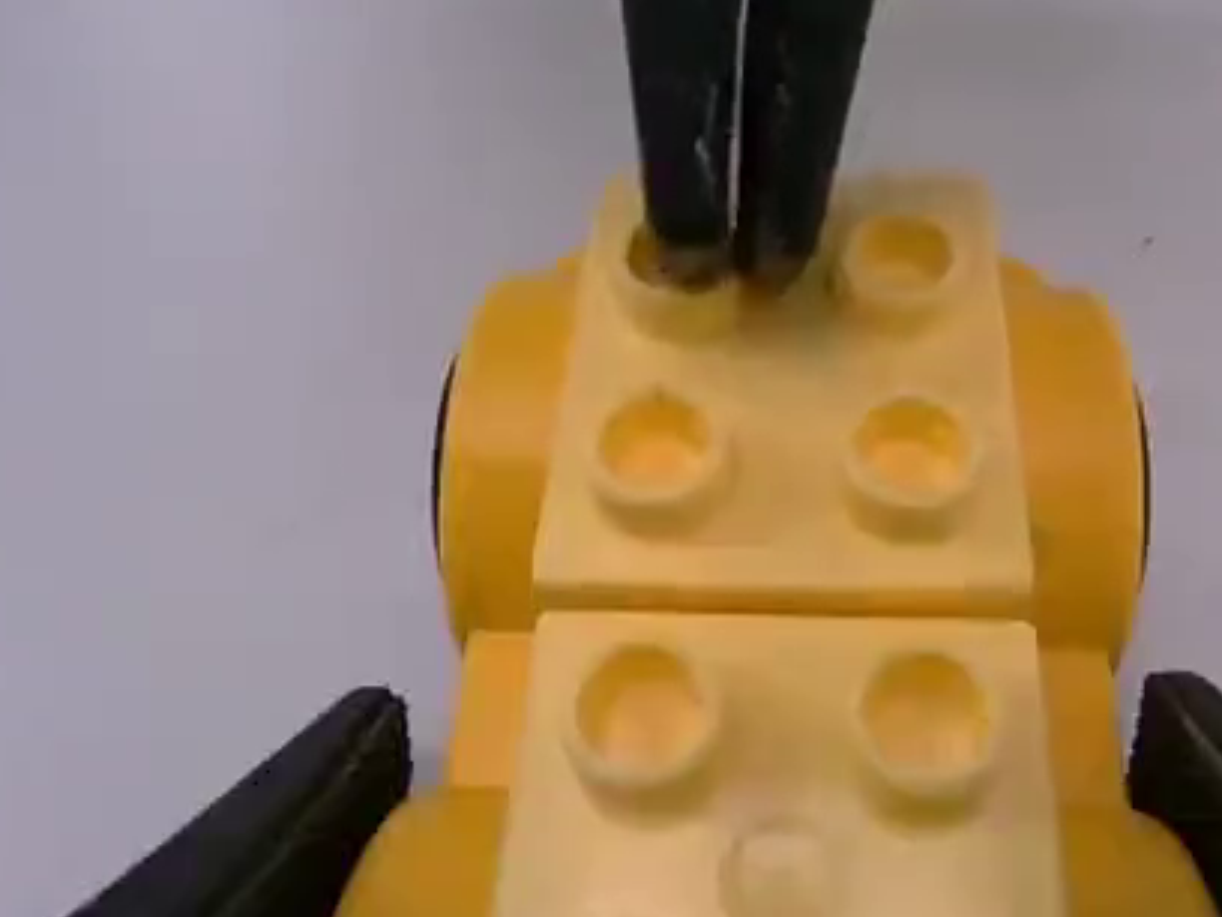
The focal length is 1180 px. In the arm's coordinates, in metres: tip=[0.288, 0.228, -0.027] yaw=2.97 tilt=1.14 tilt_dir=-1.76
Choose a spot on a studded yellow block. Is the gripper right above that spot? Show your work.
Studded yellow block: at (777, 816)
Going straight down, the gripper lands at: (785, 750)
Error right in the image ≈ -0.001 m
Error up in the image ≈ -0.013 m
Image right, in the arm's axes = (cos(yaw), sin(yaw)) = (cos(2.97), sin(2.97)) = (-0.985, 0.171)
Image up, in the arm's axes = (-sin(yaw), cos(yaw)) = (-0.171, -0.985)
Move = error right × image right + error up × image up = -0.001 × (-0.985, 0.171) + (-0.013) × (-0.171, -0.985) = (0.003, 0.013) m
New position = tip + move = (0.288, 0.228) + (0.003, 0.013) = (0.291, 0.241) m
Distance to move = √(0.003² + 0.013²) = 0.013 m
Lined up (within 0.02 m)? 0.013 < 0.02, so yes
